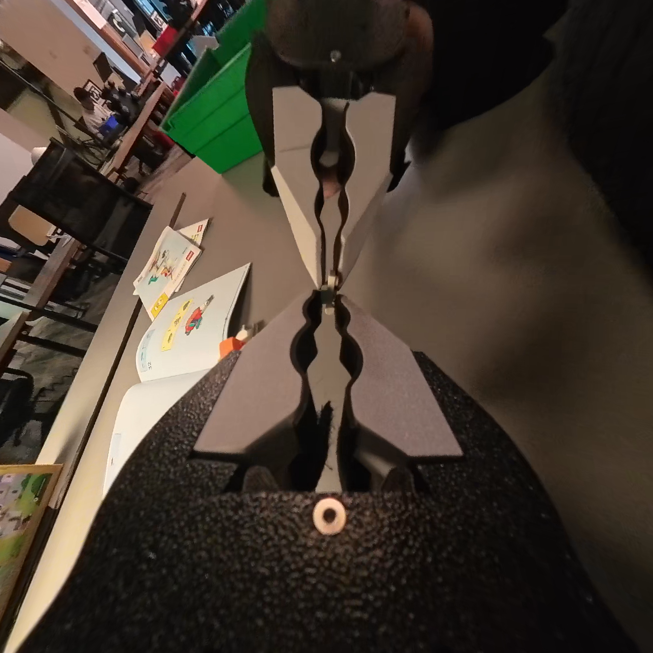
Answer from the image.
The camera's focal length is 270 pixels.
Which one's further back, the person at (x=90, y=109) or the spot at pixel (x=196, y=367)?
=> Probably the person at (x=90, y=109).
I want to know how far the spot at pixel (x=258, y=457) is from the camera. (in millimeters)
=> The depth is 64 millimeters.
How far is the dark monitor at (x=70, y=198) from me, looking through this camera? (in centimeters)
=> Roughly 158.9 centimeters from the viewpoint.
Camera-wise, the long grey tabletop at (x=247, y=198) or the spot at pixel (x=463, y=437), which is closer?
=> Should be the spot at pixel (x=463, y=437).
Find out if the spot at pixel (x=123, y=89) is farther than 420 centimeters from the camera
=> no
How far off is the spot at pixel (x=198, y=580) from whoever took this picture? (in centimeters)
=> Estimated at 4.2 centimeters.
